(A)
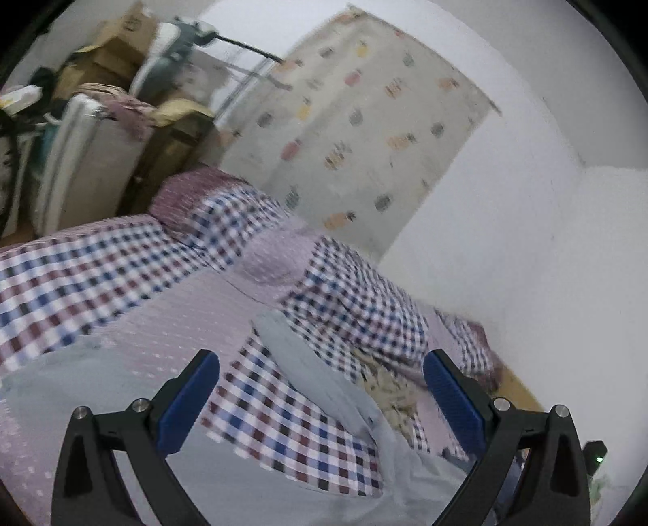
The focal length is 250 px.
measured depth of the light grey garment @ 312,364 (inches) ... 25.6
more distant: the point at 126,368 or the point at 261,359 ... point at 261,359
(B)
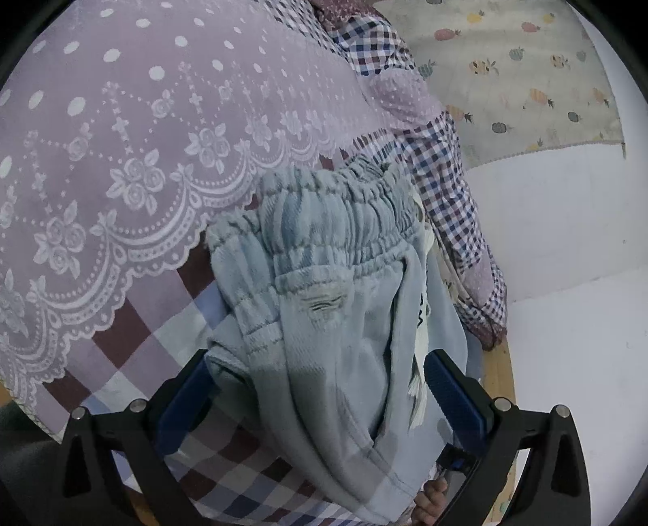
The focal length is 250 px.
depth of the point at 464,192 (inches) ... 32.3
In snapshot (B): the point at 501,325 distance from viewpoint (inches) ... 42.9
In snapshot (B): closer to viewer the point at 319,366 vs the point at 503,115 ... point at 319,366
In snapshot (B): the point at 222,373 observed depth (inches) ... 3.5
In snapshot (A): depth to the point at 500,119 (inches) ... 42.3
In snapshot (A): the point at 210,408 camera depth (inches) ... 14.5
